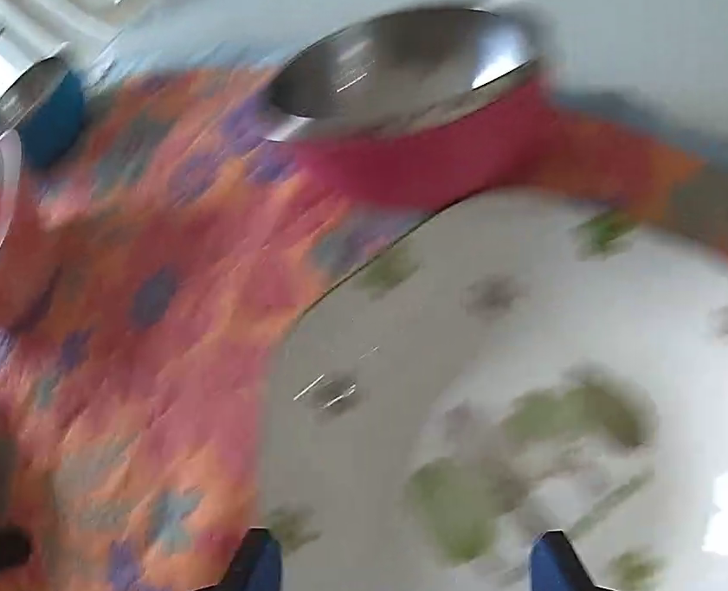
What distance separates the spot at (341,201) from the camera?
That's 0.279 m.
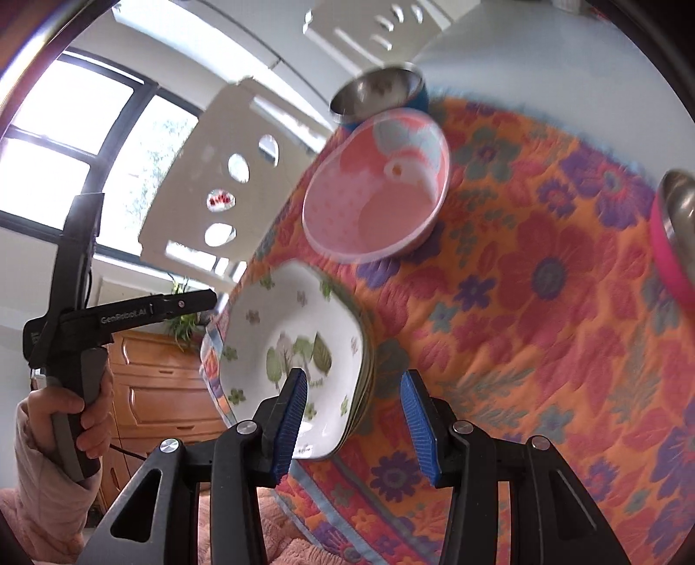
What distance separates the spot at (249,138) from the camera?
That's 0.385 m.
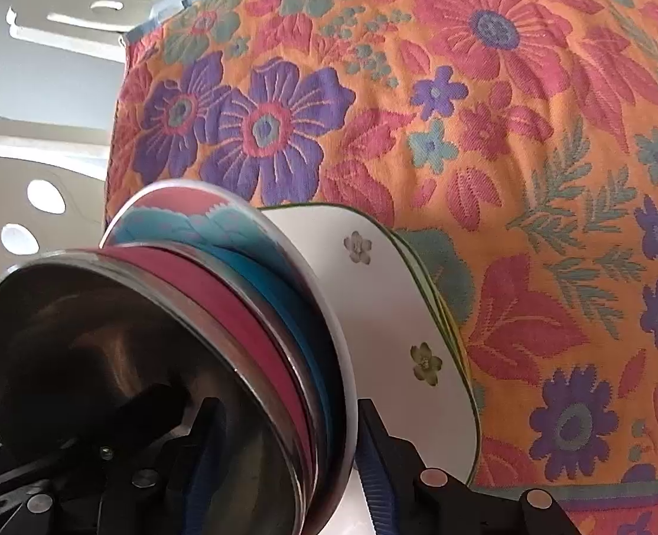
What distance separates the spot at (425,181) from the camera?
That's 0.185 m.
